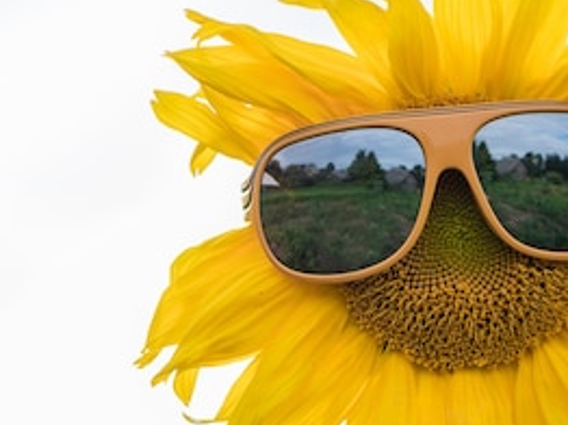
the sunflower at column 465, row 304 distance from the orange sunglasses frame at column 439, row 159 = 6.0cm
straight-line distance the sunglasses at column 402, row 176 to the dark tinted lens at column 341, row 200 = 2.4cm
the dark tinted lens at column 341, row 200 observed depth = 98.6cm
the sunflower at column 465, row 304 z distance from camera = 101.2cm
